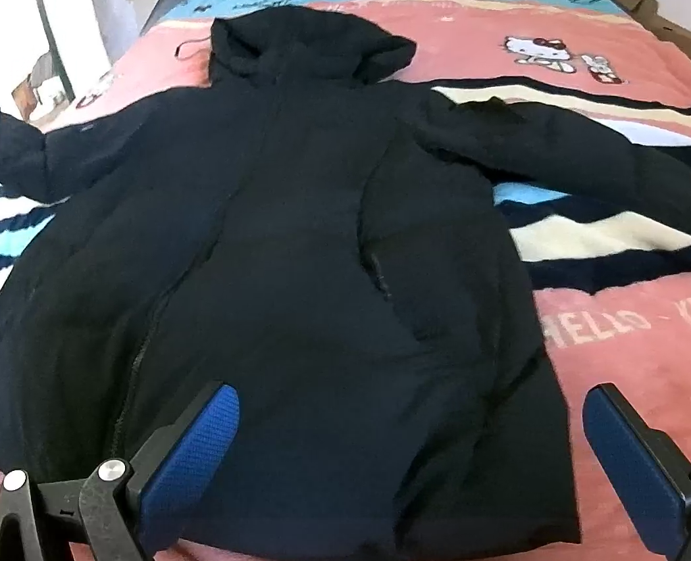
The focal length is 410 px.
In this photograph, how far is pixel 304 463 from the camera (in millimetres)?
179

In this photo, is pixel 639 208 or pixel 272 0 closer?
pixel 639 208

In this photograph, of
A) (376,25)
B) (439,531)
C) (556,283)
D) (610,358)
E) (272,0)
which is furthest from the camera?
(272,0)

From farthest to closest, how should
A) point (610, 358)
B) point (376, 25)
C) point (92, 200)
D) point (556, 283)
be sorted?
point (376, 25)
point (92, 200)
point (556, 283)
point (610, 358)

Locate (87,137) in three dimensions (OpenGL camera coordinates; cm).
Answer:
(-38.8, 20.0, -48.4)

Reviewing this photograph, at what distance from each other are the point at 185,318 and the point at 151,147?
32.8cm

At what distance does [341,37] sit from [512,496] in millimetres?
693

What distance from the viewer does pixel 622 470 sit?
71mm

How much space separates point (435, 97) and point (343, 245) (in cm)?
30.8

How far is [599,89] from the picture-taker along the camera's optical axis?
55.0cm

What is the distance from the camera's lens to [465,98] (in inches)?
21.12

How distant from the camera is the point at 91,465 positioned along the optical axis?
0.633 feet

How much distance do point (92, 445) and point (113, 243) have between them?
0.199 meters

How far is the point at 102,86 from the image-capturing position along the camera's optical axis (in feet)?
2.460

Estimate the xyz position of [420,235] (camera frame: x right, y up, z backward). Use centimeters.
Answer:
(5.7, 3.4, -30.5)

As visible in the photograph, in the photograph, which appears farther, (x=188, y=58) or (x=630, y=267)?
(x=188, y=58)

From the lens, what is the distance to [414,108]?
0.476 metres

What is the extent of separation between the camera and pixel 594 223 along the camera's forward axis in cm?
31.8

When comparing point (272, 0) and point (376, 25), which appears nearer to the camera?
point (376, 25)

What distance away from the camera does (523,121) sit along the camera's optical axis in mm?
384

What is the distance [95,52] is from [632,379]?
5.734ft

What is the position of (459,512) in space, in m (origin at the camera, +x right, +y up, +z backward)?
(0.048, -0.107, -0.160)

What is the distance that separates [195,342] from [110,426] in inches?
3.15
